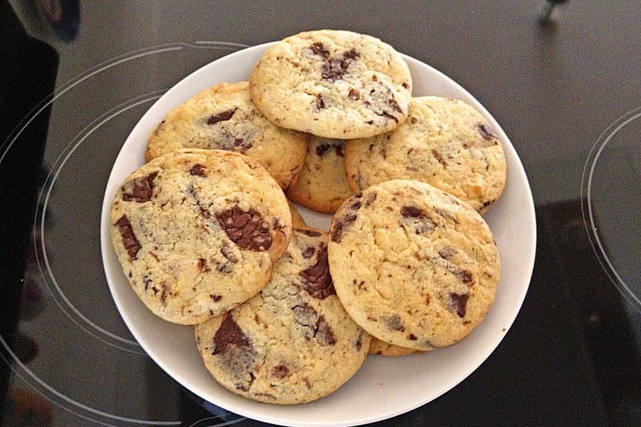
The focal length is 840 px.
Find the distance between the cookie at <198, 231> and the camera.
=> 43.1 cm
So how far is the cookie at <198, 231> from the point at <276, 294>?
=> 5.2 cm
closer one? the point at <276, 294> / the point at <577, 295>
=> the point at <276, 294>
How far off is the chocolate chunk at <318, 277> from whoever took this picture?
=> 44.1 cm
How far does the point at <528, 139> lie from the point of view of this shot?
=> 55.7 cm
